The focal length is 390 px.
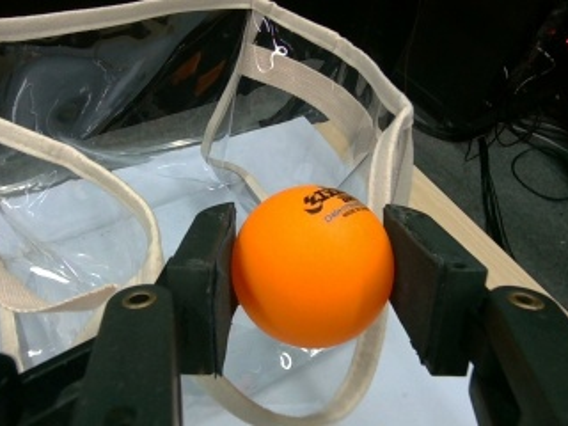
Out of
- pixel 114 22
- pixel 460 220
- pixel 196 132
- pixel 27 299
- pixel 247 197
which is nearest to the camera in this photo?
pixel 27 299

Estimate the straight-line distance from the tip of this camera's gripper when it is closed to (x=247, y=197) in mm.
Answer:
295

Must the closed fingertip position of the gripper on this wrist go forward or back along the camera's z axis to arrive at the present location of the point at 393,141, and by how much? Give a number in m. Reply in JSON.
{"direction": "forward", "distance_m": 0.055}

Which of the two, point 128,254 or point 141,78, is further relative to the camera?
point 128,254

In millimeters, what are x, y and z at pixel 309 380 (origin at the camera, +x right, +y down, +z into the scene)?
(19, 128, 294)

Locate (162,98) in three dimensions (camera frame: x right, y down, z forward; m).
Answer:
(-0.095, -0.090, 0.299)

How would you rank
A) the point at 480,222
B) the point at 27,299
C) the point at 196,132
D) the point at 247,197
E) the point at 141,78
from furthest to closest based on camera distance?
the point at 480,222, the point at 247,197, the point at 196,132, the point at 141,78, the point at 27,299

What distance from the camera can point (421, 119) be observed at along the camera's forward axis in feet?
5.153

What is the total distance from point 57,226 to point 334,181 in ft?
0.922

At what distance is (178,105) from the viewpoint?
0.317 metres

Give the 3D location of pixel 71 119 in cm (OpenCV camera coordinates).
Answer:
(-14.8, -6.5, 26.6)

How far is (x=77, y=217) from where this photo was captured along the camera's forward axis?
0.360 metres

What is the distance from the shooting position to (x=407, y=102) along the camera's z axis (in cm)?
17.7

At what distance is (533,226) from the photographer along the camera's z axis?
4.248 ft

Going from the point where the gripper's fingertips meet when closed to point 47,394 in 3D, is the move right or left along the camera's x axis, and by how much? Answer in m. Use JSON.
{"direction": "left", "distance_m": 0.045}

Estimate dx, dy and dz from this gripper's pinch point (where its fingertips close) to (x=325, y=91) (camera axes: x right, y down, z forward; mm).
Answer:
(24, -99, 181)

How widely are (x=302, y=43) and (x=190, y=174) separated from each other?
186 millimetres

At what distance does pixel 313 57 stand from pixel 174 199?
196mm

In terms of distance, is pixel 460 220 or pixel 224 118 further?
pixel 460 220

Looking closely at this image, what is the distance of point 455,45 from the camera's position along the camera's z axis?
1.387m

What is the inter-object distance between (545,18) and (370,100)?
1.567 metres

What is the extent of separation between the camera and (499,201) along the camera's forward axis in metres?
1.355

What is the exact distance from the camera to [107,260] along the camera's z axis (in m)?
0.337

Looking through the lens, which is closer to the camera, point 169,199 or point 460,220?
point 169,199

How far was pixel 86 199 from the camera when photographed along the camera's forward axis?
373 millimetres

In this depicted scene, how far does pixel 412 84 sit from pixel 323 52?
146.3 centimetres

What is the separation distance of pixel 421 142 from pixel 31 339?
4.840 feet
